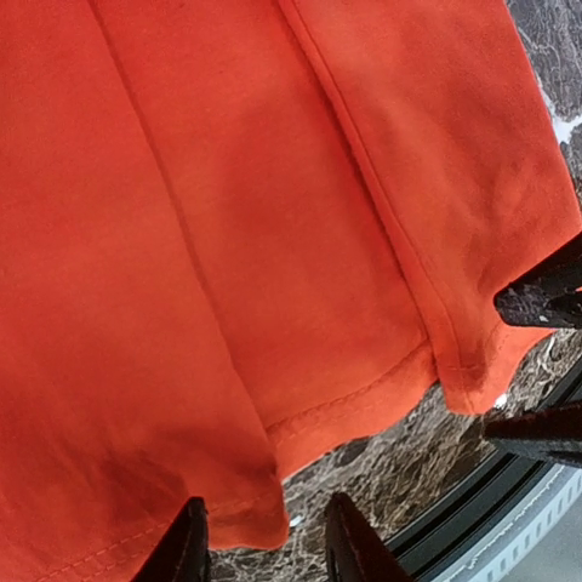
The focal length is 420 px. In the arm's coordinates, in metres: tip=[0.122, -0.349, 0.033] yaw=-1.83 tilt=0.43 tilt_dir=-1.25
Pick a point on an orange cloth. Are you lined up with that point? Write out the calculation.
Orange cloth: pixel (198, 237)
Spot straight below the gripper: (259, 498)
Error right in the picture ≈ -0.009 m
Error up in the picture ≈ 0.065 m
Picture right, in the arm's axes = (cos(yaw), sin(yaw)) = (cos(-1.83), sin(-1.83)) = (-0.256, -0.967)
Picture up, in the arm's axes = (-sin(yaw), cos(yaw)) = (0.967, -0.256)
Move = error right × picture right + error up × picture up = -0.009 × (-0.256, -0.967) + 0.065 × (0.967, -0.256) = (0.065, -0.008) m
Goal = tip + move = (0.122, -0.349) + (0.065, -0.008) = (0.187, -0.357) m
Distance to move = √(0.065² + (-0.008)²) = 0.065 m
Lined up (within 0.02 m)? 0.065 ≥ 0.02, so no
